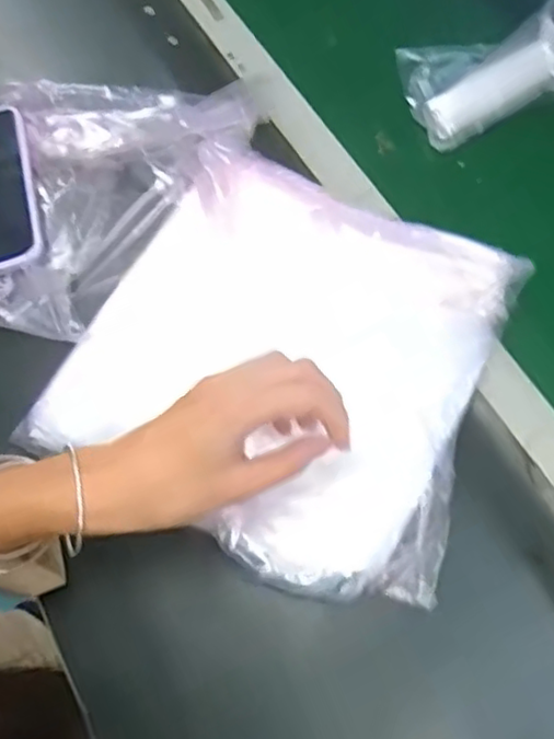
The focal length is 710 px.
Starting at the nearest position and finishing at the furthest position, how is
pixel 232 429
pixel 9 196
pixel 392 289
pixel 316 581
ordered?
1. pixel 232 429
2. pixel 316 581
3. pixel 392 289
4. pixel 9 196

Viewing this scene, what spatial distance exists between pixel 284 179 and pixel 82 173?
0.530ft

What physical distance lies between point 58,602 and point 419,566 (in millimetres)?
250

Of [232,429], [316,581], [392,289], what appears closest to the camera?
[232,429]

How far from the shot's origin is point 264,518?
1.415ft

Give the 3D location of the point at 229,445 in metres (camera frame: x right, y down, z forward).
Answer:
(-0.024, 0.038, 0.364)

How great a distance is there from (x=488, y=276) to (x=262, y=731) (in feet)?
1.12

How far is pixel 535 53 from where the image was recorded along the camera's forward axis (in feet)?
1.72

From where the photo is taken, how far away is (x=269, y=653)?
51.3 centimetres

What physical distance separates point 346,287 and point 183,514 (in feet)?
0.65

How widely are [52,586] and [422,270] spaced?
0.992 feet

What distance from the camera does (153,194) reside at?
1.705 feet

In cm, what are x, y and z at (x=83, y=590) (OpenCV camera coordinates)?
(-13.4, 15.2, 50.9)

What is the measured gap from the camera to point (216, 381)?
0.38 metres

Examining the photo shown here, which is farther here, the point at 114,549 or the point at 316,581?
the point at 114,549

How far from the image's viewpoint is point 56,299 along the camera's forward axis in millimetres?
499

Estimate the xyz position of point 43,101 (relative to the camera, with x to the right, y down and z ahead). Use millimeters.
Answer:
(-191, -220, 574)

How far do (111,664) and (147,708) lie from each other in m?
0.04

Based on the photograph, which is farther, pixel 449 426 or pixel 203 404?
pixel 449 426

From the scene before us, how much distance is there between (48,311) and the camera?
0.49 metres

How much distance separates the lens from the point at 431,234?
1.560 feet

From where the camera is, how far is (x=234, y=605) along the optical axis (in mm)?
518

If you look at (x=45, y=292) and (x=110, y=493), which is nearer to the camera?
(x=110, y=493)
